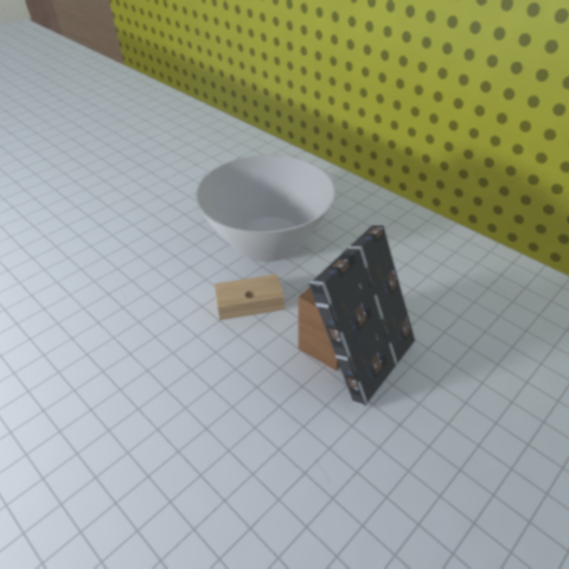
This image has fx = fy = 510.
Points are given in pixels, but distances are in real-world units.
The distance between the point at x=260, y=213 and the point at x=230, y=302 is 7 inches.
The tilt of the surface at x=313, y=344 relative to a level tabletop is 90°.
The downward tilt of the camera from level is 44°.
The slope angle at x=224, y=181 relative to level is 65°.
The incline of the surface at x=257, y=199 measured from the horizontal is 61°.
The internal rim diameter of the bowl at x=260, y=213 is 6 inches.
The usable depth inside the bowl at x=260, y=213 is 3 inches.
